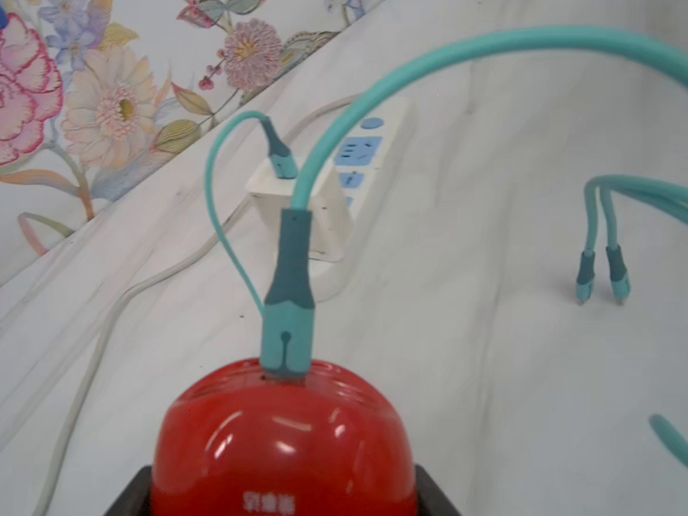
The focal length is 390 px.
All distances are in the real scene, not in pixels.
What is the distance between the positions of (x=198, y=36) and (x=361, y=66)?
20.4cm

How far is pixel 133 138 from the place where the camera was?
0.467 meters

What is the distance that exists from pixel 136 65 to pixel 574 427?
20.20 inches

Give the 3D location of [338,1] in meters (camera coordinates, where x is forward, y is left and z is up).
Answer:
(0.569, 0.013, 0.341)

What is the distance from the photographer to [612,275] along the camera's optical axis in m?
0.236

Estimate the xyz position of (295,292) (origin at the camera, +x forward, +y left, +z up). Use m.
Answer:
(0.069, 0.009, -0.006)

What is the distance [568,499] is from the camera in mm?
182

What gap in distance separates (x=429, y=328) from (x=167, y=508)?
0.200 metres

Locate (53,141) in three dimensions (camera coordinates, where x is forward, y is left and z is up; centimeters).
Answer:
(41.2, 33.9, 12.8)

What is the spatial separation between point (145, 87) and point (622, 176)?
1.559 ft

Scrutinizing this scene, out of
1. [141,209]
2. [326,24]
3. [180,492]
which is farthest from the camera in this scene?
[326,24]

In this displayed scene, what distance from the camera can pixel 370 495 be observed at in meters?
0.067

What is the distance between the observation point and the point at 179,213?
15.50 inches

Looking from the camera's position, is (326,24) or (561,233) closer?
(561,233)

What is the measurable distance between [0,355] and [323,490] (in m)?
0.429

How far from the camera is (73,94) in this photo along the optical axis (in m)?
0.407

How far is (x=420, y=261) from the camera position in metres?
0.279

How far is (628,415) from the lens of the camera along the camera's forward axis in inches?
7.77

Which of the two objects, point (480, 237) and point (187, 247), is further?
point (187, 247)

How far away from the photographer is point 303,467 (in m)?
0.063

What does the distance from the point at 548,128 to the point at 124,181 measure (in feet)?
1.536

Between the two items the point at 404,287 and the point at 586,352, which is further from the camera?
the point at 404,287

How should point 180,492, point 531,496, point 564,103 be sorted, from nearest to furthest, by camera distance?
point 180,492 → point 531,496 → point 564,103
